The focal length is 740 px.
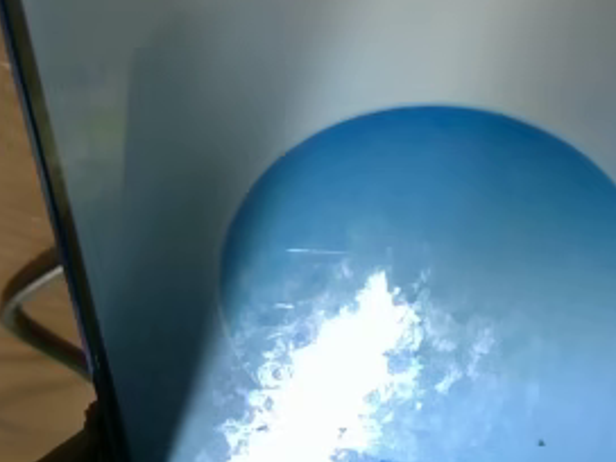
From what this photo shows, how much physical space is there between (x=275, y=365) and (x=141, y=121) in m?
0.029

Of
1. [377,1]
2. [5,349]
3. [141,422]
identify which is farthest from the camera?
[5,349]

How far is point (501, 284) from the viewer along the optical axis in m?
0.071

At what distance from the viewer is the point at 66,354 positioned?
0.876 ft

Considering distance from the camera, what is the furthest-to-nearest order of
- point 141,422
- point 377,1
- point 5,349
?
point 5,349 > point 141,422 > point 377,1

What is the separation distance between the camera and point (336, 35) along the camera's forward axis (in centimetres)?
6.3

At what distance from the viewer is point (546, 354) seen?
0.074 meters

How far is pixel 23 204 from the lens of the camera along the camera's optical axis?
0.180 m

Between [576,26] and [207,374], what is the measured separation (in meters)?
0.052

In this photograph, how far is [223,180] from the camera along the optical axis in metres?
0.072

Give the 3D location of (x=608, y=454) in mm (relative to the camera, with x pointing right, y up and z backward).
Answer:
(33, -25, -78)

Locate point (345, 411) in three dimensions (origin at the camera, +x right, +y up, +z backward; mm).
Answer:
(4, -20, -81)

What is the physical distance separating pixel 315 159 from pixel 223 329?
2.2 centimetres

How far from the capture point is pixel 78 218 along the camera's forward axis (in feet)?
0.252

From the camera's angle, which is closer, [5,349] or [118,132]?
[118,132]

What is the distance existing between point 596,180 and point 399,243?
2.0 cm

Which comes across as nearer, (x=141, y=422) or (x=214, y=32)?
(x=214, y=32)

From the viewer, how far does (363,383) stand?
7.9 cm

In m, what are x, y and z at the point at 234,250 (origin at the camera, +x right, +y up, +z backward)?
(-0.007, -0.002, -0.075)

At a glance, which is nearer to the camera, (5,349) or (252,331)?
(252,331)

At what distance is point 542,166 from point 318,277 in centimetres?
2.5

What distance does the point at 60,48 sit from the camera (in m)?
0.069

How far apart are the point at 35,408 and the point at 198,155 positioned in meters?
0.277
